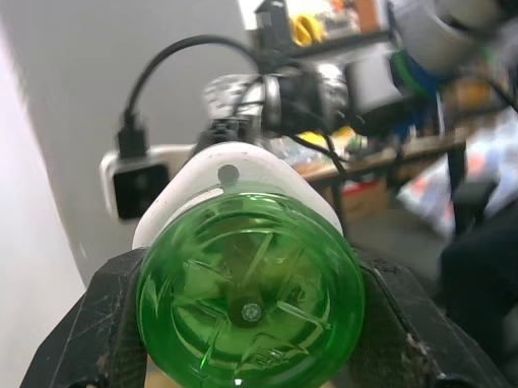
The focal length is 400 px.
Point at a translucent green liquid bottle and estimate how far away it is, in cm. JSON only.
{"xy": [252, 288], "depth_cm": 7.7}
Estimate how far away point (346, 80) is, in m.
0.314
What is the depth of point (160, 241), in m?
0.078
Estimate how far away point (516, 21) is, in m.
0.244
